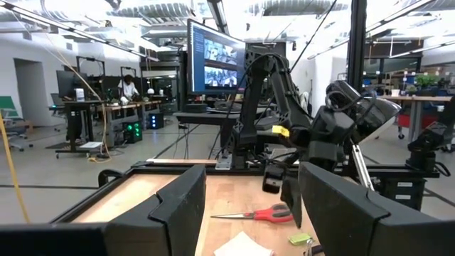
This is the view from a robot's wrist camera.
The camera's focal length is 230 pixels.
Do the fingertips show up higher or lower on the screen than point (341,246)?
The fingertips are higher in the picture.
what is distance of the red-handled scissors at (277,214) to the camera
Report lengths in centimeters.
Its depth is about 50.1 cm.
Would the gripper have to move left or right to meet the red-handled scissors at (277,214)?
Right.
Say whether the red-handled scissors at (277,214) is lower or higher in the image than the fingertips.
In the image, the red-handled scissors at (277,214) appears lower than the fingertips.
